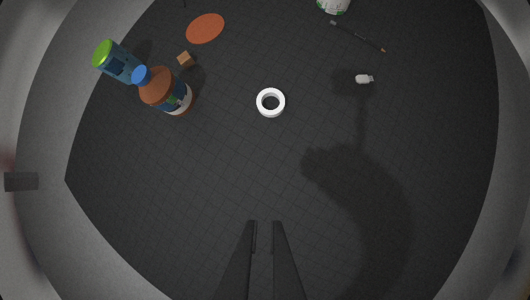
Operator: The cube, left or right of the fingertips, and how much (centimeters)? Round it. Positive means right.
Robot: -16
Operator: The can located at (115, 61), left or right of the fingertips, and how much (centimeters)? Round it. Count right as positive.
Robot: -30
Operator: The USB stick, left or right of the fingertips, and how much (centimeters)? Round it. Positive means right.
Robot: 18
Operator: The bottle, left or right of the fingertips, and how much (centimeters)? Round it. Use signs: + is right.
Robot: -15
Operator: The coaster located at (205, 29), left or right of the fingertips, and how much (centimeters)? Round it. Positive means right.
Robot: -14
Operator: The spot at pixel (202, 128), left or right of the fingertips, and how much (centimeters)? Round it. Count right as positive.
Robot: -12
Operator: Does the direction the gripper faces take it within 2 centimetres of the roll of tape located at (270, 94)? True or false?
Robot: false
